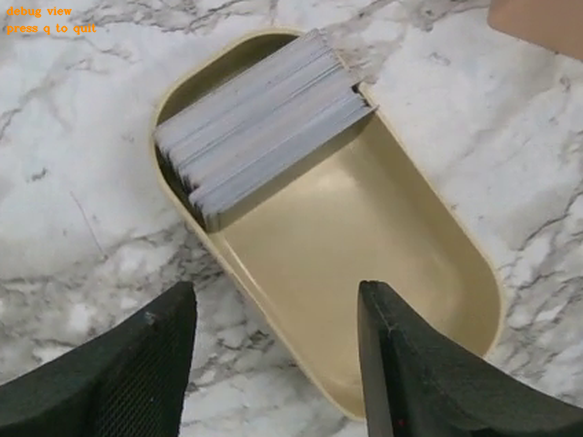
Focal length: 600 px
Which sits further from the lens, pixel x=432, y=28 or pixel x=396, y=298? pixel x=432, y=28
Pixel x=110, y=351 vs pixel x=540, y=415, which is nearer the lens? pixel x=540, y=415
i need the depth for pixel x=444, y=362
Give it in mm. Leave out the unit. 91
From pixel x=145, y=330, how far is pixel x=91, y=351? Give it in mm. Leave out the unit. 11
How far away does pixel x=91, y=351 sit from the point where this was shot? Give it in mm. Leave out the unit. 99
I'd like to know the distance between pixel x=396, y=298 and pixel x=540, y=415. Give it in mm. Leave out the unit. 62
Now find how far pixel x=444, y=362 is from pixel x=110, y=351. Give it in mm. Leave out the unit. 53
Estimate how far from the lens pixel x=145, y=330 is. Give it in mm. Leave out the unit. 107
